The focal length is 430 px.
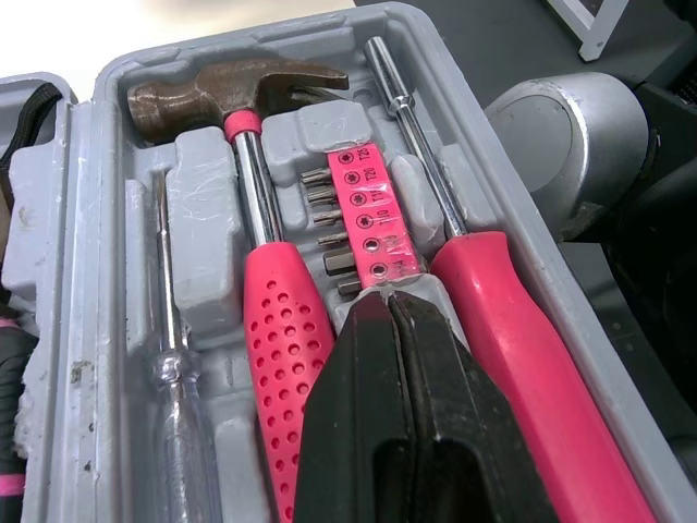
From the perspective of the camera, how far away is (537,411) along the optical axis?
0.296ft

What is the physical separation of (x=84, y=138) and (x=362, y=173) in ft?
0.288

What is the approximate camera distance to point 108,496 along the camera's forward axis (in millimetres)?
85

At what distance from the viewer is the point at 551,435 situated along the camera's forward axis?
8.8 centimetres

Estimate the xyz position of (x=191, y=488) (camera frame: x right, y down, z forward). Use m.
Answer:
(-0.035, 0.050, 0.093)

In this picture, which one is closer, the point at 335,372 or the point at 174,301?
the point at 335,372

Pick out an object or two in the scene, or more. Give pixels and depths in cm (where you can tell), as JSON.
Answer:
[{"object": "clear-handled screwdriver", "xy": [174, 415]}, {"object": "hammer", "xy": [234, 98], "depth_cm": 14.1}, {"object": "pink-handled driver", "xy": [512, 339], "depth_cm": 9.8}]

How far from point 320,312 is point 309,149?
5.2 centimetres

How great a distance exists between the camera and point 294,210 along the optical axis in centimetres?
12.7

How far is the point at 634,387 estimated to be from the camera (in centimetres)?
9.6

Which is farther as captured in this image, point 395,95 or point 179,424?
point 395,95

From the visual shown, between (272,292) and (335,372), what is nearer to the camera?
(335,372)

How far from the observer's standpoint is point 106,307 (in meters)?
0.104

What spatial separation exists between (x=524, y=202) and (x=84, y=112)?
0.140m

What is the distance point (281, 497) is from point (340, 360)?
0.127ft

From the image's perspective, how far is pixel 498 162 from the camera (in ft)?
0.415

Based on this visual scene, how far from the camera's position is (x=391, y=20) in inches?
6.13

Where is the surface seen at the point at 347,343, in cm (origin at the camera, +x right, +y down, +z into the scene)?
(-0.1, 1.5, 7.8)
